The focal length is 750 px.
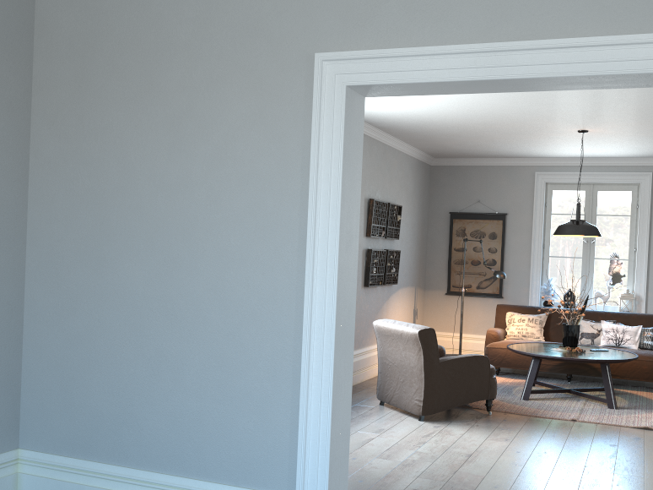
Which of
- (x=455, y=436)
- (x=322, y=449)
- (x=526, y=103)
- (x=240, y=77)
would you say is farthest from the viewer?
(x=526, y=103)

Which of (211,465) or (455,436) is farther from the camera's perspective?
(455,436)

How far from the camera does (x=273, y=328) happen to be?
3188 millimetres

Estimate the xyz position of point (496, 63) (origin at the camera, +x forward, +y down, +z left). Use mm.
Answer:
(2819, -682, -642)

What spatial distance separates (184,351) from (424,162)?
718 cm

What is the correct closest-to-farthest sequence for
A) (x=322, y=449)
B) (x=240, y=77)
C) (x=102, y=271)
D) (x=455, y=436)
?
(x=322, y=449), (x=240, y=77), (x=102, y=271), (x=455, y=436)

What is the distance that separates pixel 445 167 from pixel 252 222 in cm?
738

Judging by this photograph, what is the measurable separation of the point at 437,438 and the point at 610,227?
5019 mm

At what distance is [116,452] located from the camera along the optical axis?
349cm

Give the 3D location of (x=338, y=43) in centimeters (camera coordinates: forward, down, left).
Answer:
(310, -83, -5)

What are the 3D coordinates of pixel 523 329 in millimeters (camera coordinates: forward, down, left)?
(8959, 1018, -2389)

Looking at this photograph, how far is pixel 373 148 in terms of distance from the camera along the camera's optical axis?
821cm

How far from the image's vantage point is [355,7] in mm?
3076

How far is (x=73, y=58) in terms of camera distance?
12.0 ft

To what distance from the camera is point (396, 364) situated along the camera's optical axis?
21.6 ft

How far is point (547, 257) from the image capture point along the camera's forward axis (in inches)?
384

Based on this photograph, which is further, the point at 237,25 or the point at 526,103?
the point at 526,103

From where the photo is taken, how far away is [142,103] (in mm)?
3483

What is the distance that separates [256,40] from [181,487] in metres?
1.98

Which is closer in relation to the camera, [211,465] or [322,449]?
[322,449]

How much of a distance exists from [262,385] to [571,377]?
609 centimetres

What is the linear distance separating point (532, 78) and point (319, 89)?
0.86 meters

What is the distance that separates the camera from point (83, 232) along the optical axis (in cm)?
360
